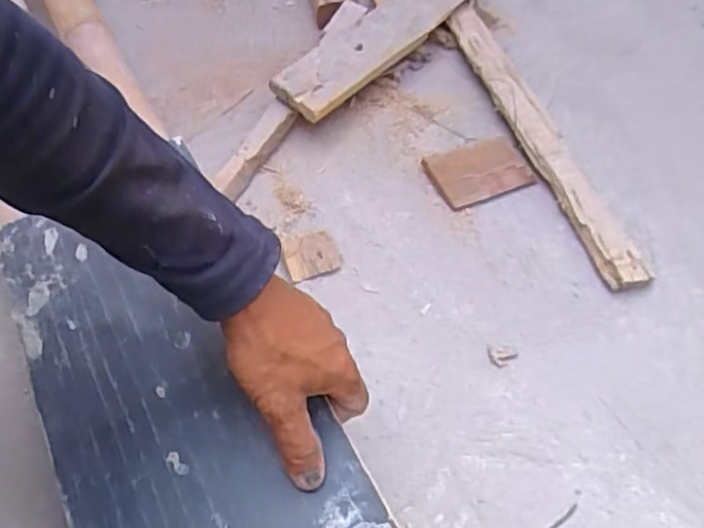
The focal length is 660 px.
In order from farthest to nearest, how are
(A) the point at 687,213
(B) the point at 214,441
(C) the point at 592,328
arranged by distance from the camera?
(A) the point at 687,213 > (C) the point at 592,328 > (B) the point at 214,441

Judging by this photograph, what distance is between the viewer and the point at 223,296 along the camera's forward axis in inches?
15.21

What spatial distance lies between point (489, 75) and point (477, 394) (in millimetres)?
420

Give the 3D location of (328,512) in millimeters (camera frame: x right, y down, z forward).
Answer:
(-17, 161, 446)

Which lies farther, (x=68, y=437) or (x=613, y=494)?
(x=613, y=494)

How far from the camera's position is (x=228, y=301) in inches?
15.29

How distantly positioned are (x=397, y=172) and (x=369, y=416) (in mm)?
310

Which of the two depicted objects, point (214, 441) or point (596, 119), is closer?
point (214, 441)

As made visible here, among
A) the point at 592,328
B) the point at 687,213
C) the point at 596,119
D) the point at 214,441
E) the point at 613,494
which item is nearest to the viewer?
the point at 214,441

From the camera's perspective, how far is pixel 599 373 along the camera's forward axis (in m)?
0.689

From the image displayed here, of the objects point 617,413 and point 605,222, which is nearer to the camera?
point 617,413

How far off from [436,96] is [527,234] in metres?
0.232

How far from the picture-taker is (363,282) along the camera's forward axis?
722mm

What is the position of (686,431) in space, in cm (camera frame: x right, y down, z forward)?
(30.9, 15.3, 66.8)

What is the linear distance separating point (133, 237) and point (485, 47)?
2.170 feet

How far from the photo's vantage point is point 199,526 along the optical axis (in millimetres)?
453

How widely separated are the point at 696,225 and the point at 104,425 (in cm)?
68.4

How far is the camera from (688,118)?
2.938 feet

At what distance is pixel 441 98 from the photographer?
877 millimetres

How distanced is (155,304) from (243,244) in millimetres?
197

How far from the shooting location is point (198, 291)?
38.4 centimetres

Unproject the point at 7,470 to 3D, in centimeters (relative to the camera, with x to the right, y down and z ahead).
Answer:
(-31.9, 19.0, 59.5)

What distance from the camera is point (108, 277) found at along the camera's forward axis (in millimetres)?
557
